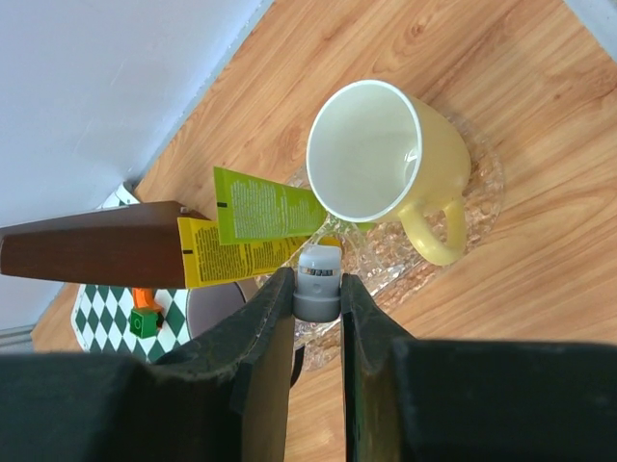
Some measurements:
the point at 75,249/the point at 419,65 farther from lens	The point at 75,249.
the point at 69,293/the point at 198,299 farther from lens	The point at 69,293.
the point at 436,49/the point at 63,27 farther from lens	The point at 63,27.
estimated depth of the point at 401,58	33.4 cm.
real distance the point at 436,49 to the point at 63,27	35.3 cm.
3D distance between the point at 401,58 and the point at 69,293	75.4 cm.
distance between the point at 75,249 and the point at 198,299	13.8 cm.
